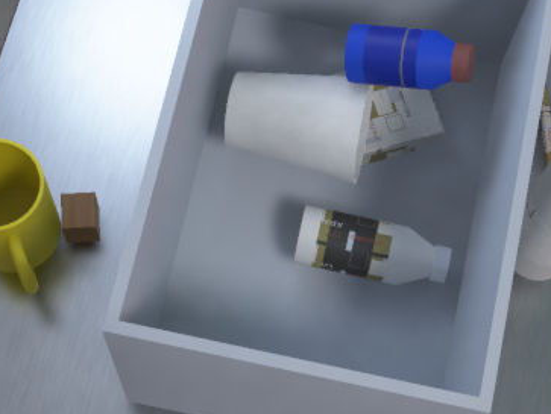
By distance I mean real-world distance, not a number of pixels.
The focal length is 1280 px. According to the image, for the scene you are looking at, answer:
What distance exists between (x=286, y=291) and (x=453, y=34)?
27.2cm

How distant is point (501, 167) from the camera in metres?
0.989

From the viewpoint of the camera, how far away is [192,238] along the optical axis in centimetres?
109.6

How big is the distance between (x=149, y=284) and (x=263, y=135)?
0.162 metres

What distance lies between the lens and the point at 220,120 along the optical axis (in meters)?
1.135

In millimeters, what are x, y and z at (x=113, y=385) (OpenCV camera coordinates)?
(-132, 146, 1052)

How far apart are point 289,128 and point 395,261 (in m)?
0.139

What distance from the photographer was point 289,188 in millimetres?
1115

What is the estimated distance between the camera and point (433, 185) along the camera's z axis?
112.1 centimetres

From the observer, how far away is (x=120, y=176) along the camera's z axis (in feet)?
3.664

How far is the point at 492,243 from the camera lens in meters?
0.943

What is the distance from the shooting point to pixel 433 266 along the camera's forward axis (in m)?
1.055

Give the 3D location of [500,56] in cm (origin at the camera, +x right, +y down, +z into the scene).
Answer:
(20.1, -13.5, 115.0)
